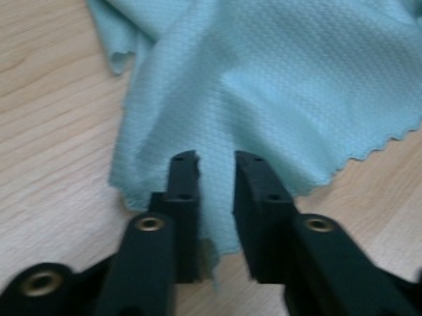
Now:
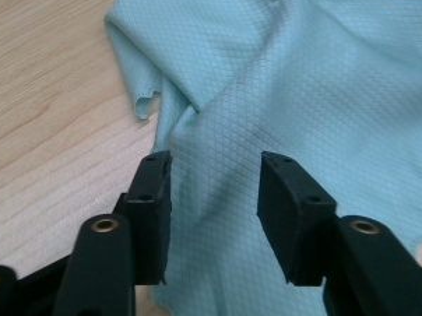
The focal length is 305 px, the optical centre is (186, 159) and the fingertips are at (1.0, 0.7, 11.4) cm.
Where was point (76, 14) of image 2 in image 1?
out of view
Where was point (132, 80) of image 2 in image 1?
[108, 41]
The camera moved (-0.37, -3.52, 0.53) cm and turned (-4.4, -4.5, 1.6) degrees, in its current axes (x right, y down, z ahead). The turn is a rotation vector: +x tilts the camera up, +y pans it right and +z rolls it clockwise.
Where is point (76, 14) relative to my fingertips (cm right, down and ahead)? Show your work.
Same point in image 1: out of view, so can't triangulate
Estimated depth ≈ 18.2 cm
Right of the camera ≈ -6.6 cm
Down from the camera ≈ -8.8 cm
From the fingertips = (right, down, depth) - fingertips = (-6.6, -8.8, 18.2) - (1.0, 0.7, 11.4) = (-7.6, -9.5, 6.8) cm
Would the fingertips close on that exact spot? no
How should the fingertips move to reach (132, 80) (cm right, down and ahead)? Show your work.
Same point in image 1: (108, 41)
Lens distortion: small
With the camera's turn undone = (108, 41) rotated by (4.4, 4.5, -1.6) degrees = (127, 18)
Disparity in y = 18 - 80 = -62 px
Pixels from centre = 18 - 159 = -141 px
Depth = (focal length · move down - pixels from centre · move ahead) / disparity = (305 · (-3.52) - (-141) · 0.53) / (-62) = (-1073.6 - (-74.73)) / (-62) = -998.87 / (-62) = 16.1 cm
Right of the camera = (x - centre x) · depth / focal length = (132 - 186) · 16.1 / 305 = -2.9 cm
Down from the camera = (y - centre y) · depth / focal length = (80 - 159) · 16.1 / 305 = -4.2 cm
From the fingertips = (right, down, depth) - fingertips = (-2.9, -4.2, 16.1) - (1.0, 0.7, 11.4) = (-3.9, -4.9, 4.7) cm
Would the fingertips close on that exact spot? no
